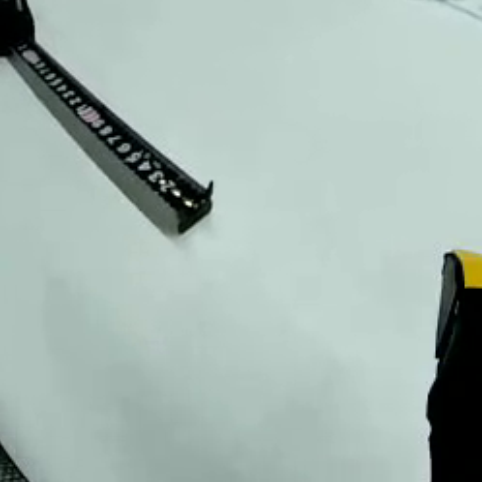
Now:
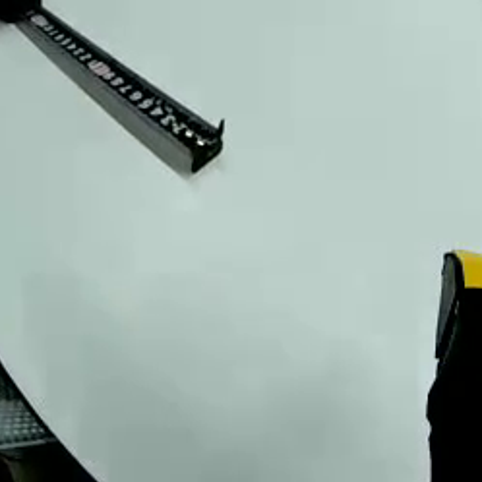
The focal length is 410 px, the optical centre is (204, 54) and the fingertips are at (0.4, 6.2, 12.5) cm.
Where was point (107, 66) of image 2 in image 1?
[96, 112]
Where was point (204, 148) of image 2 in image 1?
[192, 209]
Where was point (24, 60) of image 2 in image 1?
[13, 99]
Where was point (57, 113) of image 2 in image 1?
[43, 160]
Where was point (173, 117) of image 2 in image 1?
[161, 173]
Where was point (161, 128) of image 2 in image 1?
[148, 186]
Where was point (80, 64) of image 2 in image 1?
[69, 109]
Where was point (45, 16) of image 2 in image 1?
[37, 52]
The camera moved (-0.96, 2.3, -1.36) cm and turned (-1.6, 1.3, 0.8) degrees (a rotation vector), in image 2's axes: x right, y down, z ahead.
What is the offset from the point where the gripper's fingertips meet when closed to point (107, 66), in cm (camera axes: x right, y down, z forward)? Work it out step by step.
In image 1: (96, 112)
Lens distortion: small
With the camera's turn undone = (96, 112) rotated by (1.6, -1.3, -0.8) degrees = (87, 102)
Disparity in y = 102 − 66 = 36 px
Pixels from centre = 102 − 54 = 48 px
Depth = (focal length × move down − pixels from centre × move ahead) / disparity = (410 × 2.3 − 48 × (-1.36)) / 36 = (943 − (-65.28)) / 36 = 1008.28 / 36 = 28.0 cm
Right of the camera ≈ -6.8 cm
Down from the camera ≈ 0.9 cm
From the fingertips = (right, down, depth) − fingertips = (-6.8, 0.9, 28.0) − (0.4, 6.2, 12.5) = (-7.2, -5.3, 15.5) cm
Between the fingers? no
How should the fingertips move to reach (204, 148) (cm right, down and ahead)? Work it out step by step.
In image 1: (192, 209)
Lens distortion: too large to triangulate
Depth ≈ 21.4 cm
Right of the camera = (x − centre x) × depth / focal length = (204 − 204) × 21.4 / 410 = 0.0 cm
Down from the camera = (y − centre y) × depth / focal length = (148 − 54) × 21.4 / 410 = 4.9 cm
From the fingertips = (right, down, depth) − fingertips = (0.0, 4.9, 21.4) − (0.4, 6.2, 12.5) = (-0.4, -1.3, 8.9) cm
Between the fingers? no
